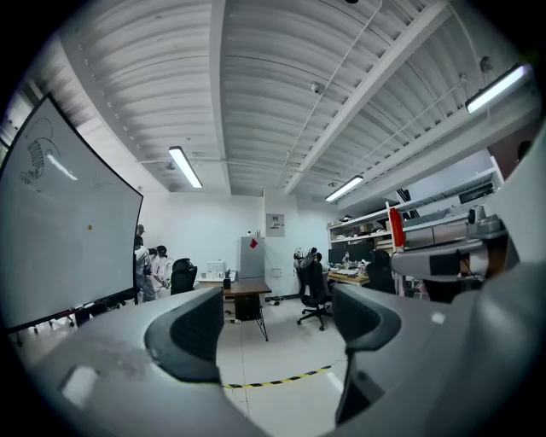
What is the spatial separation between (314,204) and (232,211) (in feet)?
7.63

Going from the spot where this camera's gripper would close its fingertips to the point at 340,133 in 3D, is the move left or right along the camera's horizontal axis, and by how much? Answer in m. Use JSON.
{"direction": "right", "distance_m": 0.938}

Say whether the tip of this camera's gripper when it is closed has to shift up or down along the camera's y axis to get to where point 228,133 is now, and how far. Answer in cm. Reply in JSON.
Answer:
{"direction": "up", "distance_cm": 133.9}

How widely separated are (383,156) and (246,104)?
2.49 meters

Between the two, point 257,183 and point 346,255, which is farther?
point 257,183

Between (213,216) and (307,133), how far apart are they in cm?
261.9

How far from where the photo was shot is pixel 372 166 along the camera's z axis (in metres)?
2.25

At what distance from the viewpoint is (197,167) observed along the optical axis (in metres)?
2.27

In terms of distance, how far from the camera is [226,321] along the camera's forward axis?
170.1 cm

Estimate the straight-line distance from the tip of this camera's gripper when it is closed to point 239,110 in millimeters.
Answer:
1879

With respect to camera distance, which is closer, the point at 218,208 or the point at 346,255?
the point at 346,255

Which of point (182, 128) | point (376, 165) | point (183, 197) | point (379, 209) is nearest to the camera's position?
point (182, 128)

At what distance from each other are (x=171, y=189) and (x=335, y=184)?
3904 millimetres

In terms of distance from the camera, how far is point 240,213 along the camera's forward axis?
3.11m

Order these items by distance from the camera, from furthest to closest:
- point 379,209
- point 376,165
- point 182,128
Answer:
point 379,209, point 376,165, point 182,128

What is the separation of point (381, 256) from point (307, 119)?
6.205 ft

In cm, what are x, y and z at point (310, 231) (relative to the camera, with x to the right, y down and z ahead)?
(94.8, 26.2, 350.6)

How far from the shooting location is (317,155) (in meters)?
1.84

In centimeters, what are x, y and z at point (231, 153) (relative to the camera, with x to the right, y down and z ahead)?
(-77.6, -119.0, 199.5)

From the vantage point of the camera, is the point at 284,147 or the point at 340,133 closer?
the point at 340,133

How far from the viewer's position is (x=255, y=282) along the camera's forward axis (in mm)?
1772

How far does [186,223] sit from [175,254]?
31.05 inches

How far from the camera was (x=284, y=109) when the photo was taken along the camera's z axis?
4.166ft

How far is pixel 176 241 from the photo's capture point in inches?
100.84

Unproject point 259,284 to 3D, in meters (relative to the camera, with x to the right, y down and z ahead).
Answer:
(-0.233, 0.855, 1.659)

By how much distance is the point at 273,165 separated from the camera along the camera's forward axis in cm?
239.0

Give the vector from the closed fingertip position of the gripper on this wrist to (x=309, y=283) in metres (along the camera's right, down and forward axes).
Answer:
(0.452, 0.820, 1.593)
